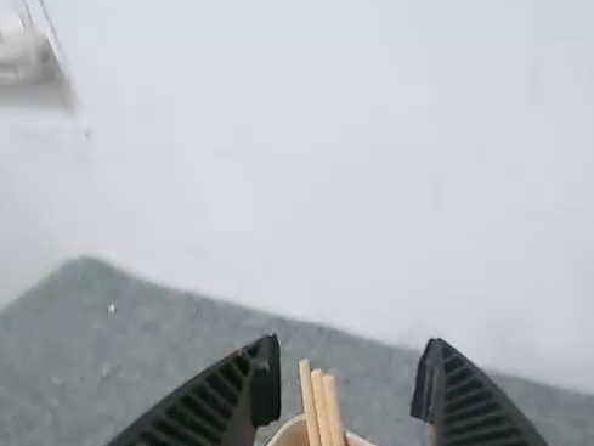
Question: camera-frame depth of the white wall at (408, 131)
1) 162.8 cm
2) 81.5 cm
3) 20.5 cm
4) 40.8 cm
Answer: 4

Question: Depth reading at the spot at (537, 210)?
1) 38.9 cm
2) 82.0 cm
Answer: 1

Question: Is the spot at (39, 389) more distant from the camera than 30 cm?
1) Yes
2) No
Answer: 1

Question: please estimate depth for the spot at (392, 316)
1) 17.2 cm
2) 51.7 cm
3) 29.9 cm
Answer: 2

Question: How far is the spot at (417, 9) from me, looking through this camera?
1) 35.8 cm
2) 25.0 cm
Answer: 1

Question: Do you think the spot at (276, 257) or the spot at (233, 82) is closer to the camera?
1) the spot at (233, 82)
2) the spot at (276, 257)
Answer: 1

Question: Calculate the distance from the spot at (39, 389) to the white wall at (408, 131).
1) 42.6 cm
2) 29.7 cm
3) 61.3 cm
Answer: 1

